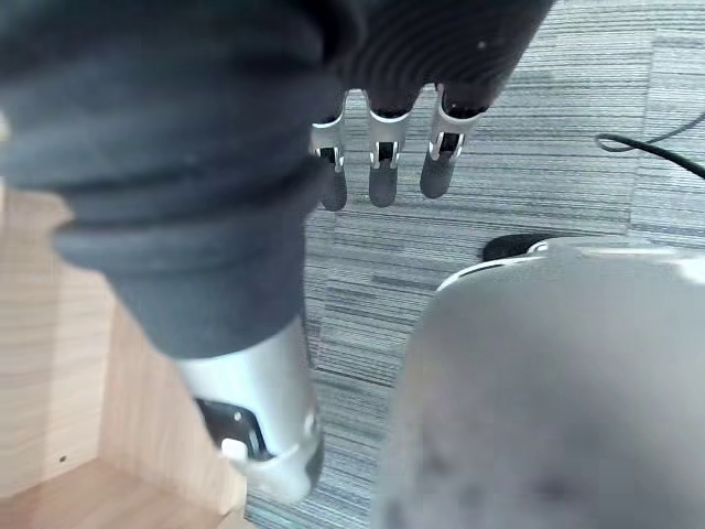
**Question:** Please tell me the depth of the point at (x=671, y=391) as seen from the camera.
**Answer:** 11.1 centimetres.

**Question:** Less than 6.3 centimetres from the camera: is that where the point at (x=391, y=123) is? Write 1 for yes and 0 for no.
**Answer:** 0

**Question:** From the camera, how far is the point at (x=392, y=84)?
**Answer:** 7.2 centimetres.

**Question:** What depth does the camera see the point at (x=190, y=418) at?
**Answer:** 66.7 centimetres.

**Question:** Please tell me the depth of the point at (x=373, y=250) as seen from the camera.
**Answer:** 63.4 centimetres.

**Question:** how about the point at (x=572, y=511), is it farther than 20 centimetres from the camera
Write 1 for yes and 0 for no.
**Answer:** 0

